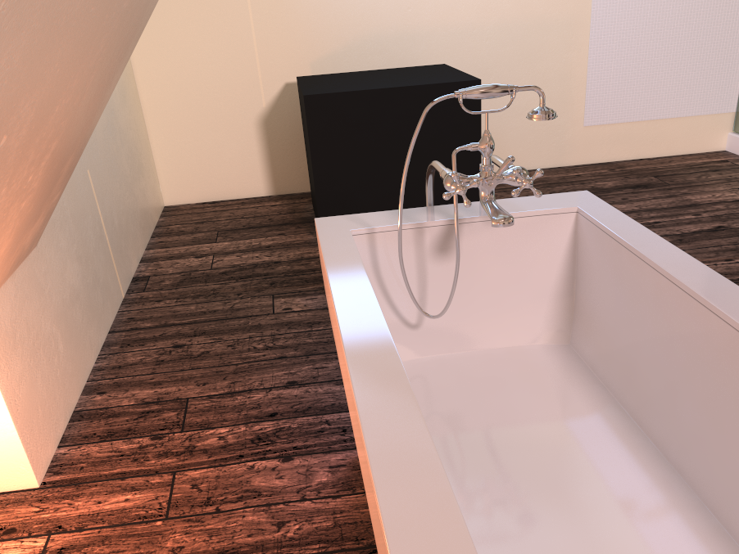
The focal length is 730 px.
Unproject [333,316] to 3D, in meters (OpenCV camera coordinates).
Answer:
(-0.08, 0.09, 1.58)

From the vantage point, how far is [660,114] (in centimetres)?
498

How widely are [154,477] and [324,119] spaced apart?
2076 mm

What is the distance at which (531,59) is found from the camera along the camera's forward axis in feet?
15.5

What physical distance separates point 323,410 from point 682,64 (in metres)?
3.81

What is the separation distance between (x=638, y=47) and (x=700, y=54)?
434 mm

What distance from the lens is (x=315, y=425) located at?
7.46 feet

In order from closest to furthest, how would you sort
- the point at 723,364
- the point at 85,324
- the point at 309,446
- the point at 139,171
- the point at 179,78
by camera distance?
the point at 723,364 < the point at 309,446 < the point at 85,324 < the point at 139,171 < the point at 179,78

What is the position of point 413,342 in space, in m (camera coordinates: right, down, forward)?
(0.12, 0.18, 2.02)

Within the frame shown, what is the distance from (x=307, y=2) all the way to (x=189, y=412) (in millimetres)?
2939

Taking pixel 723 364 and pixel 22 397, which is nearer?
pixel 723 364

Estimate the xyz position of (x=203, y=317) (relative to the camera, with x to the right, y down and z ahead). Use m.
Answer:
(-0.71, 0.18, 3.09)

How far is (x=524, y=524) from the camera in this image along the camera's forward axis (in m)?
1.39

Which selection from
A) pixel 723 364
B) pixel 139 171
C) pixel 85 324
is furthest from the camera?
pixel 139 171

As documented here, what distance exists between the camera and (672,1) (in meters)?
4.70

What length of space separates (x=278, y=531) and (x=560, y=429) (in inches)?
30.1

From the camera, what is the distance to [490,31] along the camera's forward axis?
15.2ft

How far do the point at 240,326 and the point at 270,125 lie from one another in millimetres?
2059

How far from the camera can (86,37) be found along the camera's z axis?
4.45ft

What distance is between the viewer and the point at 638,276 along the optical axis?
5.47 ft

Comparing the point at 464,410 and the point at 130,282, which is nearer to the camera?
the point at 464,410

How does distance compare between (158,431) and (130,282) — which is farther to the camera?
(130,282)

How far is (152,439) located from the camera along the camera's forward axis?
2.26 m
